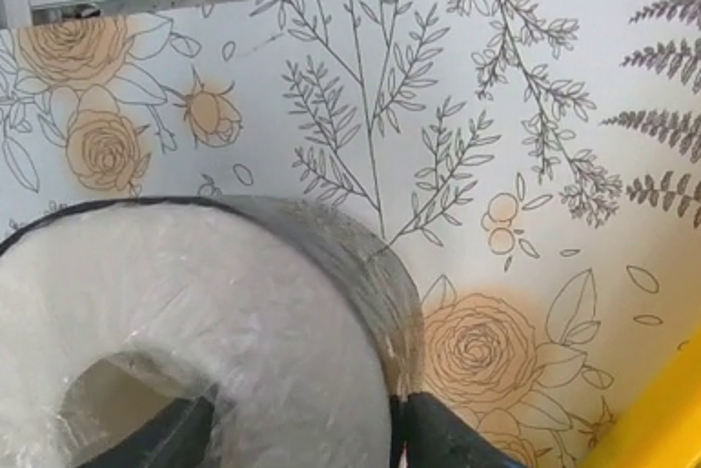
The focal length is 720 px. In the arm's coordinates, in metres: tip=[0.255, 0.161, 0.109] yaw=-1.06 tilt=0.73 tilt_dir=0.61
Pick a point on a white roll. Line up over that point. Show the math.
White roll: at (182, 295)
Where the gripper would land: (310, 408)
Offset right in the image ~ -0.022 m
Offset up in the image ~ 0.025 m
Image right, in the arm's axes = (cos(yaw), sin(yaw)) = (cos(-1.06), sin(-1.06)) = (0.489, -0.872)
Image up, in the arm's axes = (-sin(yaw), cos(yaw)) = (0.872, 0.489)
Move = offset right * image right + offset up * image up = -0.022 * (0.489, -0.872) + 0.025 * (0.872, 0.489) = (0.011, 0.031) m
Target = tip + move = (0.255, 0.161) + (0.011, 0.031) = (0.266, 0.192) m
Length of the move = sqrt(0.011**2 + 0.031**2) = 0.033 m
Lined up before the move (within 0.02 m)? 0.033 >= 0.02, so no
